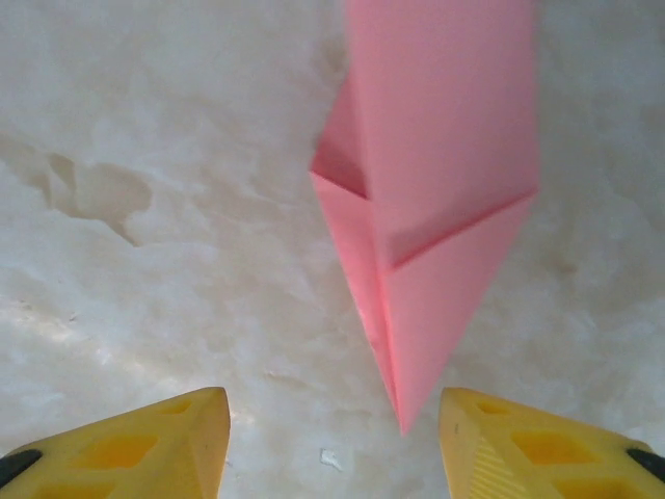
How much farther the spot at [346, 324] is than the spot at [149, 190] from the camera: 1.0 inches.
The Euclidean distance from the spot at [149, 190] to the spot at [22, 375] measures 3.7 inches.
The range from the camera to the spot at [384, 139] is 7.0 inches.
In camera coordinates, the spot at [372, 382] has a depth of 7.9 inches.
